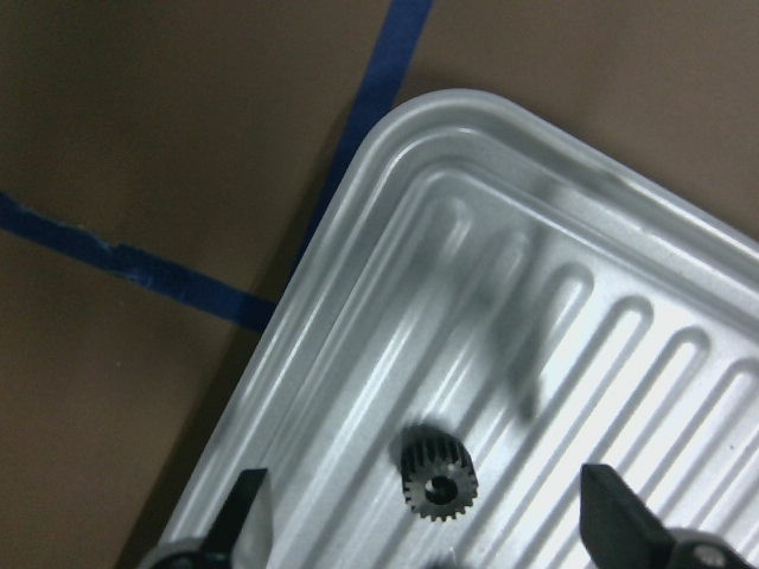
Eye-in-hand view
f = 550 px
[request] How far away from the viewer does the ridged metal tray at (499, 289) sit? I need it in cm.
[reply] 15.5 cm.
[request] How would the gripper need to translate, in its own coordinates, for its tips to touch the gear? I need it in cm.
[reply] Right 0.4 cm; up 0.5 cm; back 0.4 cm.
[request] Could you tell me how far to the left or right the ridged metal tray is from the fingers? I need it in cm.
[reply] Right 2.1 cm.
